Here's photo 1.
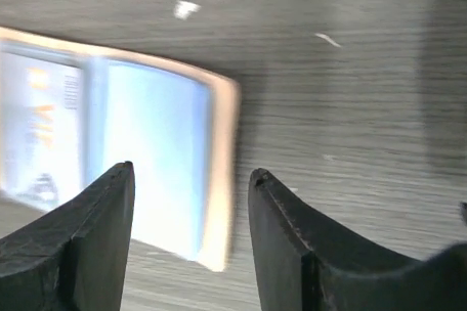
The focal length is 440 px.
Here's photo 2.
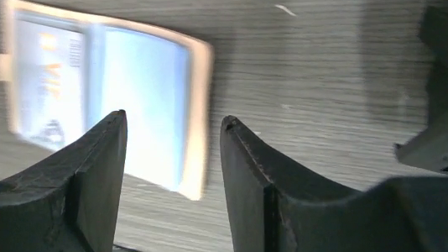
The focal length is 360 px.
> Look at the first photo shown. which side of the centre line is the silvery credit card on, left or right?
Left.
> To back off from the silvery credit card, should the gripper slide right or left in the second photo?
Right.
